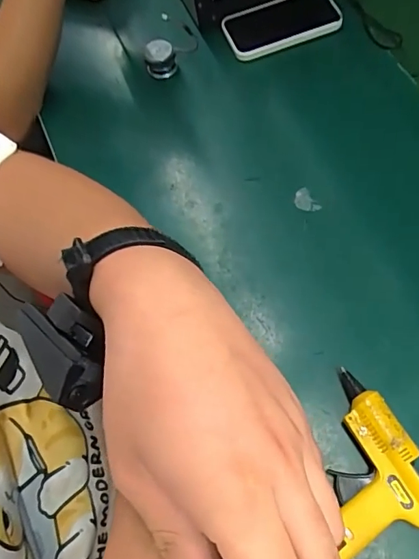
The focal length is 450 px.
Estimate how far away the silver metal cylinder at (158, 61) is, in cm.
58.4
